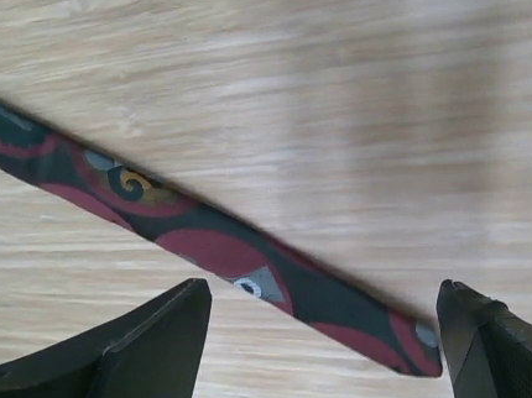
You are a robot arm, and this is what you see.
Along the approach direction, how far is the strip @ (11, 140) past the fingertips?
Roughly 95 millimeters.
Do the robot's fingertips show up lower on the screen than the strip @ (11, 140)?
Yes.
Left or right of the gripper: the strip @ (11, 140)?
Left.
